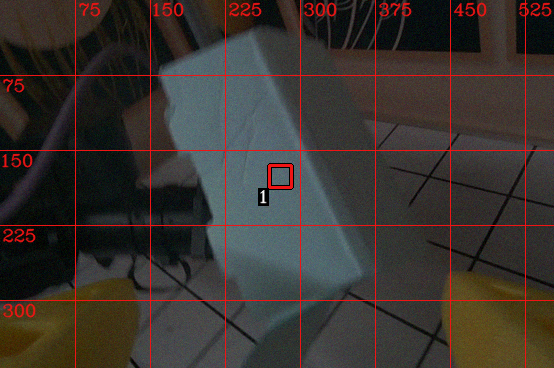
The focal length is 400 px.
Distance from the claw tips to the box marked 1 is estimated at 54 mm.
